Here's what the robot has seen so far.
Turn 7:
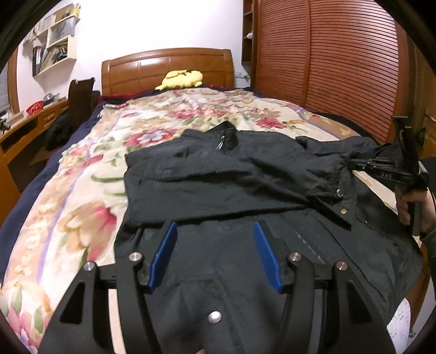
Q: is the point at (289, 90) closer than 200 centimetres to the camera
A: yes
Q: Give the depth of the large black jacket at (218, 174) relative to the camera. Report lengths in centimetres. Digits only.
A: 30.6
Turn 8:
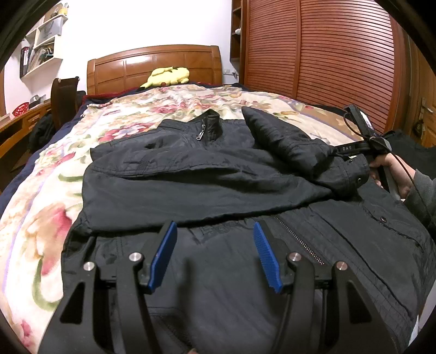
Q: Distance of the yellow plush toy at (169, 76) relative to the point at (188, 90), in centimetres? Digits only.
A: 30.8
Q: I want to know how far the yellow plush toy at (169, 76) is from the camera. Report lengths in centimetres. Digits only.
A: 127.6
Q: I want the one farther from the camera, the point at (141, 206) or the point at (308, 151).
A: point at (308, 151)
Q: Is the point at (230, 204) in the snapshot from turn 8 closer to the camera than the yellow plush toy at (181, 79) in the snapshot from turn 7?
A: yes
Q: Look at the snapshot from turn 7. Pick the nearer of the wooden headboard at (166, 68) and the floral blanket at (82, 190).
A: floral blanket
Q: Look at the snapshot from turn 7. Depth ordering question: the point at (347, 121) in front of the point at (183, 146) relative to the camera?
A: no
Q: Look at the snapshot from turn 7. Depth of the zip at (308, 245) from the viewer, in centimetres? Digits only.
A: 19.8
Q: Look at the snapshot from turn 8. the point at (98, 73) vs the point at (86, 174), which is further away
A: point at (98, 73)
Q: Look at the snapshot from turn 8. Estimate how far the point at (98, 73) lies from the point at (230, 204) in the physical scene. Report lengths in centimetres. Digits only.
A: 188.2
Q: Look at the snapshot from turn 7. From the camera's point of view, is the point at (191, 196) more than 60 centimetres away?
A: no
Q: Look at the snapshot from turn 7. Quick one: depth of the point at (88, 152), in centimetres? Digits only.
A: 48.8
